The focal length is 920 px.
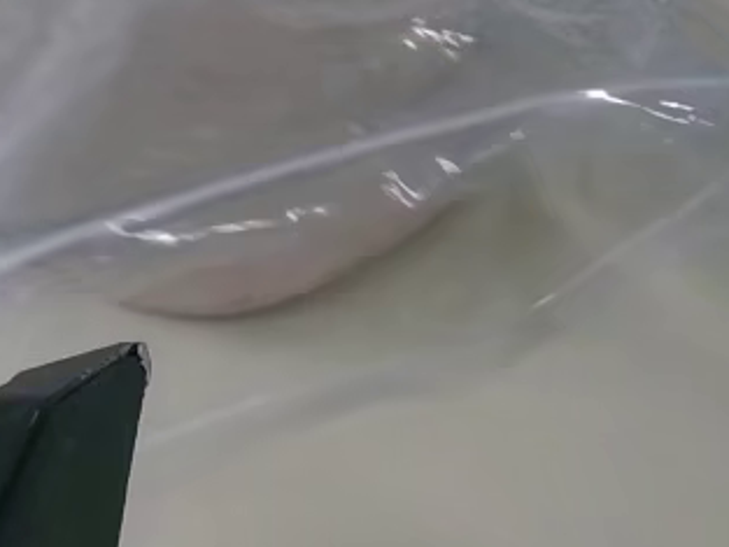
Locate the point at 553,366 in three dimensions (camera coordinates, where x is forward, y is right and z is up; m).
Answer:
(0.211, 0.044, -0.022)

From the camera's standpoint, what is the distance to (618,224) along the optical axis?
9.76 inches

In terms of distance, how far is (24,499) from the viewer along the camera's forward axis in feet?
0.222

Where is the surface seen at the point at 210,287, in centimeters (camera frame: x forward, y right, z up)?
(20.2, -3.4, -0.3)

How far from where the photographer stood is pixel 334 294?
0.215 meters

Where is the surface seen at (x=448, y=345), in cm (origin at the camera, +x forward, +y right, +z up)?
(21.2, 1.9, -1.7)

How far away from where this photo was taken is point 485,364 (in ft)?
0.686

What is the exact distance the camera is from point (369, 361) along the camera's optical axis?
0.670ft

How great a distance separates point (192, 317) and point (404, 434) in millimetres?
53

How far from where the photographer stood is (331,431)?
19.0 centimetres

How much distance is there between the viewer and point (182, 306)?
7.92 inches

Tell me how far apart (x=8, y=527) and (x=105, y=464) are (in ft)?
0.077

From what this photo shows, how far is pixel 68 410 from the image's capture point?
0.078 meters

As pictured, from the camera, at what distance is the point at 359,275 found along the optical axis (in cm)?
22.1

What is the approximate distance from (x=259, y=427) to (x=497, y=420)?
52mm
